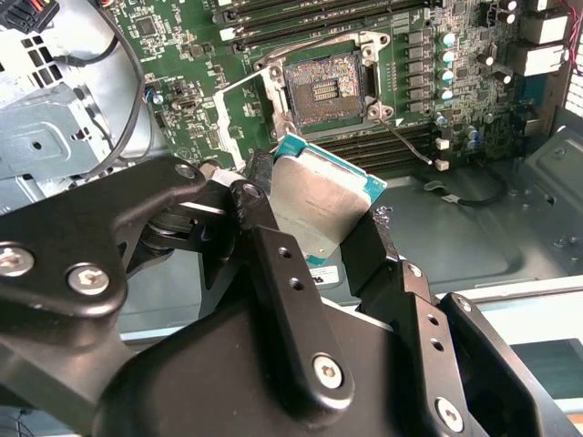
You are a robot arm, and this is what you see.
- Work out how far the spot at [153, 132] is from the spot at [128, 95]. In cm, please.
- 3.8cm
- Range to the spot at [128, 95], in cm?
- 30.0cm
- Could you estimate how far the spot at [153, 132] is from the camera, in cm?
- 32.5cm
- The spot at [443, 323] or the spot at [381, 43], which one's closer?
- the spot at [443, 323]
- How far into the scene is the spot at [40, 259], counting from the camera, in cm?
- 6.1cm
